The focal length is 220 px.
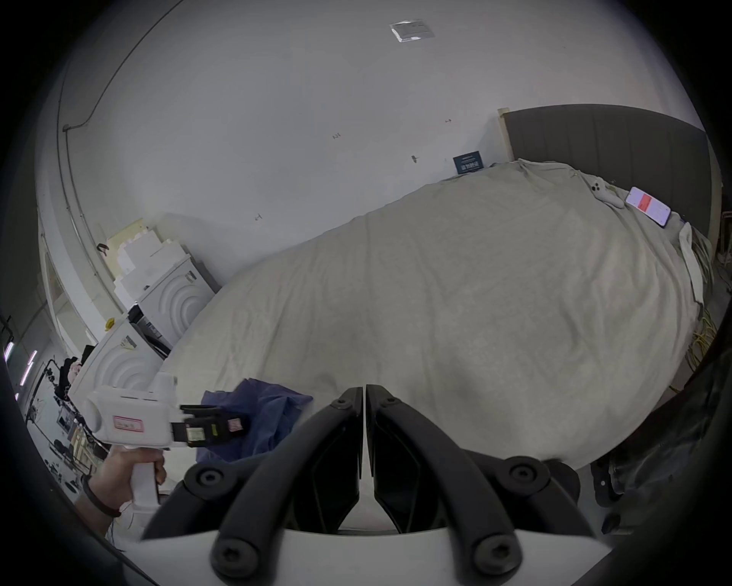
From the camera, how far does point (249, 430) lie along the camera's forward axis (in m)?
0.260

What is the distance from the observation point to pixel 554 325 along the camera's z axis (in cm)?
23.1

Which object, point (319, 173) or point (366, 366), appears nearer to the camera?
point (366, 366)

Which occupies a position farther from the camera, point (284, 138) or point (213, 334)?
point (284, 138)

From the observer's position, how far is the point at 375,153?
1019 mm

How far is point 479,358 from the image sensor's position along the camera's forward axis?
0.849ft

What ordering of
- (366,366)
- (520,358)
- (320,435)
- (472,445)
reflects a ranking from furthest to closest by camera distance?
(366,366)
(520,358)
(472,445)
(320,435)

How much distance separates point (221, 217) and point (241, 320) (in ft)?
3.100

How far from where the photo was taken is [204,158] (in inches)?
36.81

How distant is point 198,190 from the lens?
104.8 centimetres

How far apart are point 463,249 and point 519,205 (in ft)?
0.917

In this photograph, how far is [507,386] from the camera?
21.1cm

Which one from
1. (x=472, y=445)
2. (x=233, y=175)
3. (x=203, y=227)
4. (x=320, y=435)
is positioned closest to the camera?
(x=320, y=435)

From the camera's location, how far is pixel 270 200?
114.0 centimetres

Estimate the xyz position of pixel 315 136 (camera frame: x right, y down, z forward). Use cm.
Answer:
(-27.5, -84.8, 95.3)

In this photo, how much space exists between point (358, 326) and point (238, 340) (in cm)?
39.7

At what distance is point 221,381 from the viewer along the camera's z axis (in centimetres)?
44.1

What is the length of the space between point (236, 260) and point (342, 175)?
3.070 ft

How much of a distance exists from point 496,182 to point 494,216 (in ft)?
1.166

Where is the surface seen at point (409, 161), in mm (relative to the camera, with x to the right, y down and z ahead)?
(239, -726, 1043)

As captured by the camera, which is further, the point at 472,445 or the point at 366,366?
the point at 366,366

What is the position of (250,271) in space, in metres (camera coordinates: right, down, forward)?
(-0.691, -0.132, 1.175)

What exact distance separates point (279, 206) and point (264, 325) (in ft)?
2.906
